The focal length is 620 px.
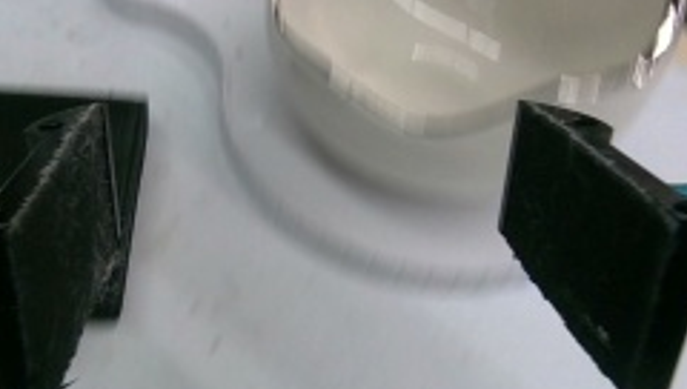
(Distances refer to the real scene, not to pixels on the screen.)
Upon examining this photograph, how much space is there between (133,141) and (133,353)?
3.06 inches

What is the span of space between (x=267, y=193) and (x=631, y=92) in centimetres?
12.2

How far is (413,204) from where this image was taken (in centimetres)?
24.1

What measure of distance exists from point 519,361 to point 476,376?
1.7 centimetres

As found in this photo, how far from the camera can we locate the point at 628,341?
0.285ft

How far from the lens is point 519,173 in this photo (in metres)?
0.115

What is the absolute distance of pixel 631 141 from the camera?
306 millimetres

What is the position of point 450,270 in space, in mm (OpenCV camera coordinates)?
(37, 27, 227)

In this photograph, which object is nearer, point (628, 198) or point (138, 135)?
point (628, 198)

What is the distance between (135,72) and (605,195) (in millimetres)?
229

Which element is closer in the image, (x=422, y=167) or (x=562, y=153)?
(x=562, y=153)

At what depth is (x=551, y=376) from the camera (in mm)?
223

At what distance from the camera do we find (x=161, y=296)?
0.687ft

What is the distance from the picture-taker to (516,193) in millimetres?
117

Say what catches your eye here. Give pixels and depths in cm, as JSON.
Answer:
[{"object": "bowl", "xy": [476, 10], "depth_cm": 26.7}]

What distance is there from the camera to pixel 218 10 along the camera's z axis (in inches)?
11.40

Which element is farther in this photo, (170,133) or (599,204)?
(170,133)

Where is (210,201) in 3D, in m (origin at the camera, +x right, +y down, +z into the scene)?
(-0.052, 0.003, 0.237)
